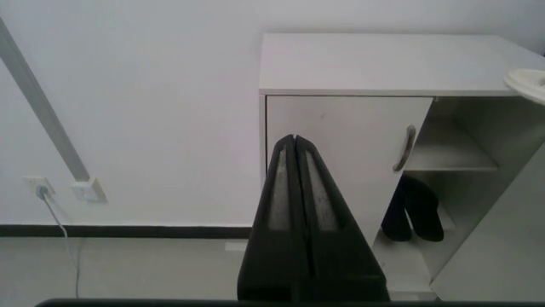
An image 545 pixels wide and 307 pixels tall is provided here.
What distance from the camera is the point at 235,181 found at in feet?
2.775

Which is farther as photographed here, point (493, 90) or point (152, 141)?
point (152, 141)

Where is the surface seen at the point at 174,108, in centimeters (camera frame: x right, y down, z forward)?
(-23.9, -11.8, 68.6)

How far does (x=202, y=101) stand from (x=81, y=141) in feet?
1.203

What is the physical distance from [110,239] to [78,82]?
62.3cm

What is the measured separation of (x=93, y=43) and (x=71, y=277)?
78.9cm

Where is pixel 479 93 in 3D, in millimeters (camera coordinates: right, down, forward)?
(282, -86, 376)

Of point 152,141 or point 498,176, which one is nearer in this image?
point 498,176

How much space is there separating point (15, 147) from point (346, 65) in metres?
0.897

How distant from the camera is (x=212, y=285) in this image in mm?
910

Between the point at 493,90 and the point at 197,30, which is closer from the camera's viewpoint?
the point at 493,90

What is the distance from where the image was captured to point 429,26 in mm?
574

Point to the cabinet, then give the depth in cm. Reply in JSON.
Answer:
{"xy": [383, 64], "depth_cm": 43.4}

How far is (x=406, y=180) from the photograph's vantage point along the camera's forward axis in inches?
30.50

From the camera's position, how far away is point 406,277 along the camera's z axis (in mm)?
803

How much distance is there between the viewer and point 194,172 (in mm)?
824

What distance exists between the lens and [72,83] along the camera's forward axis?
0.642 metres

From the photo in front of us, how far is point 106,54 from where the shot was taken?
1.967 ft
